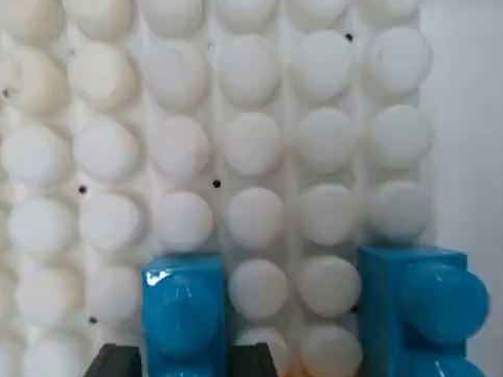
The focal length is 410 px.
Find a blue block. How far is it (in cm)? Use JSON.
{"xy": [425, 303], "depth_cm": 14.1}
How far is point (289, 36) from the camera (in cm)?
17.5
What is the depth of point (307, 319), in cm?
18.4
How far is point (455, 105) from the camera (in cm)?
18.9
